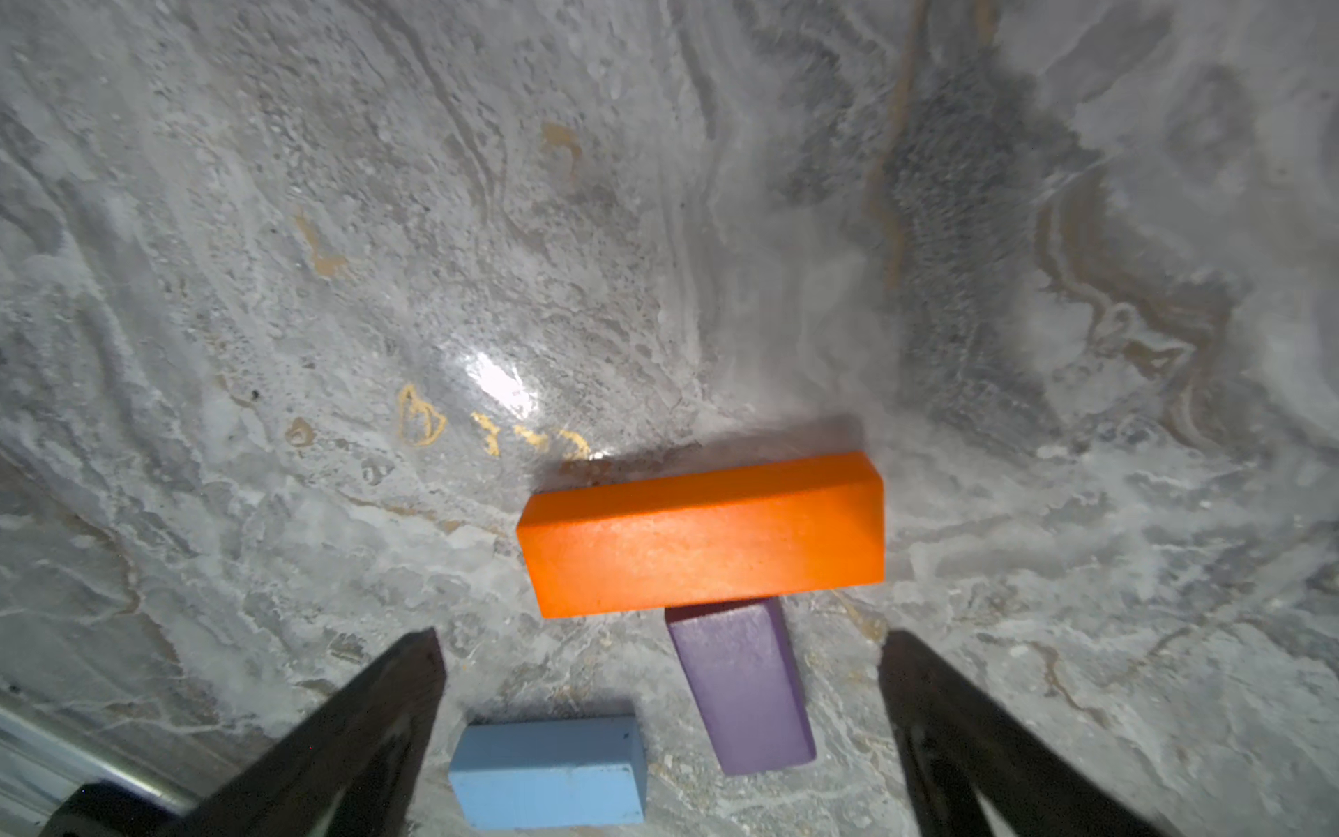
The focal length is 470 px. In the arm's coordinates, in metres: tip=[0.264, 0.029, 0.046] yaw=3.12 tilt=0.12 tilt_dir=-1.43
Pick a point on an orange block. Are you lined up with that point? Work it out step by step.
Orange block: pixel (699, 533)
Spot straight below the gripper: (661, 569)
Offset right in the image ≈ 0.010 m
Offset up in the image ≈ 0.011 m
Image right, in the arm's axes = (cos(yaw), sin(yaw)) = (cos(3.12), sin(3.12)) = (-1.000, 0.022)
Image up, in the arm's axes = (-sin(yaw), cos(yaw)) = (-0.022, -1.000)
Move = offset right × image right + offset up × image up = 0.010 × (-1.000, 0.022) + 0.011 × (-0.022, -1.000) = (-0.010, -0.011) m
New position = tip + move = (0.264, 0.029) + (-0.010, -0.011) = (0.254, 0.018) m
Length of the move = √((-0.010)² + (-0.011)²) = 0.015 m
Lined up (within 0.02 m)? 0.015 < 0.02, so yes
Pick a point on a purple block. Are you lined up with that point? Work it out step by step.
Purple block: pixel (739, 688)
Spot straight below the gripper: (661, 569)
Offset right in the image ≈ 0.022 m
Offset up in the image ≈ -0.039 m
Image right, in the arm's axes = (cos(yaw), sin(yaw)) = (cos(3.12), sin(3.12)) = (-1.000, 0.022)
Image up, in the arm's axes = (-sin(yaw), cos(yaw)) = (-0.022, -1.000)
Move = offset right × image right + offset up × image up = 0.022 × (-1.000, 0.022) + (-0.039) × (-0.022, -1.000) = (-0.021, 0.039) m
New position = tip + move = (0.264, 0.029) + (-0.021, 0.039) = (0.243, 0.068) m
Length of the move = √((-0.021)² + 0.039²) = 0.044 m
Lined up (within 0.02 m)? 0.044 ≥ 0.02, so no
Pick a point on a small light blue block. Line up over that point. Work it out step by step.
Small light blue block: pixel (547, 772)
Spot straight below the gripper: (661, 569)
Offset right in the image ≈ -0.037 m
Offset up in the image ≈ -0.079 m
Image right, in the arm's axes = (cos(yaw), sin(yaw)) = (cos(3.12), sin(3.12)) = (-1.000, 0.022)
Image up, in the arm's axes = (-sin(yaw), cos(yaw)) = (-0.022, -1.000)
Move = offset right × image right + offset up × image up = -0.037 × (-1.000, 0.022) + (-0.079) × (-0.022, -1.000) = (0.039, 0.078) m
New position = tip + move = (0.264, 0.029) + (0.039, 0.078) = (0.303, 0.107) m
Length of the move = √(0.039² + 0.078²) = 0.087 m
Lined up already (within 0.02 m)? 0.087 ≥ 0.02, so no
